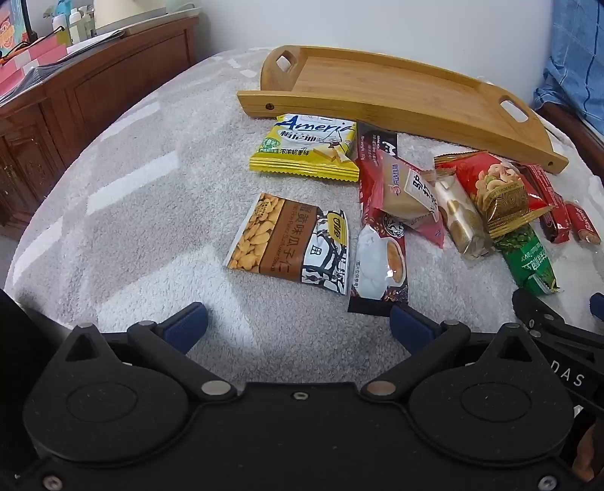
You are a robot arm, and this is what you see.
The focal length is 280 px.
Find the distance between the surface at [202, 24] and the camera. (Unit: cm) Roughly is fine. Number only.
57
Find the distance between the surface at [206, 326] and the camera. (Unit: cm) Roughly is fine. Number only.
14
Find the distance between the surface at [155, 297] and the camera. (Unit: cm) Roughly is fine. Number only.
15
Find the distance between the surface at [225, 320] and the camera. (Unit: cm) Roughly is fine. Number only.
14
Find the distance between the surface at [360, 162] and the camera. (Unit: cm) Roughly is fine. Number only.
19
Find the distance between the surface at [146, 135] and the camera. (Unit: cm) Roughly is fine. Number only.
26
